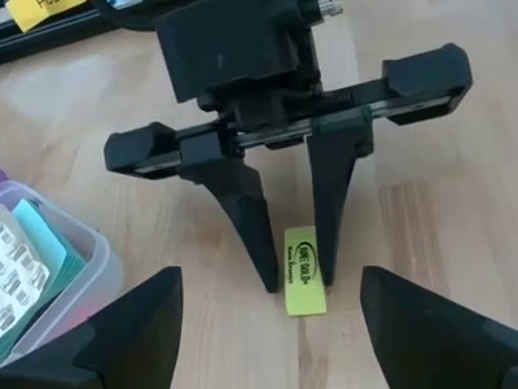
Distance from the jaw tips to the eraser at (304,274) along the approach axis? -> Roughly 10 cm ahead of the tips.
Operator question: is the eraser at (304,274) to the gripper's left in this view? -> No.
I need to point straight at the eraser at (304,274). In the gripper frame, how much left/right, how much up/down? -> It's 3 cm to the right and 5 cm down in the gripper's frame.
